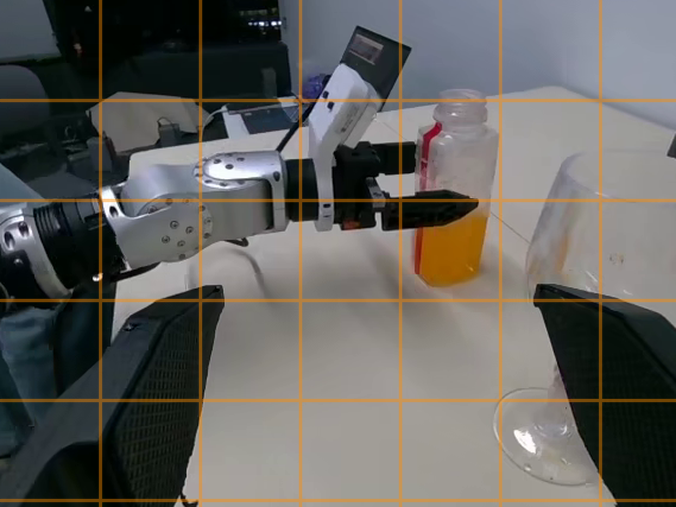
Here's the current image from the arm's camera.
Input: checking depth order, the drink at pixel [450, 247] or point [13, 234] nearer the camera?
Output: point [13, 234]
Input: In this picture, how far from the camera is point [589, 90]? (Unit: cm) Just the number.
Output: 76.0
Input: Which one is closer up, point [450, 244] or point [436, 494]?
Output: point [436, 494]
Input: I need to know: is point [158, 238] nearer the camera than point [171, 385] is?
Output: No
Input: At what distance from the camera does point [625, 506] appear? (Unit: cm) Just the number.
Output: 7.3
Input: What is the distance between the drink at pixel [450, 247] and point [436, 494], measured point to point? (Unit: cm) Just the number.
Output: 19.7
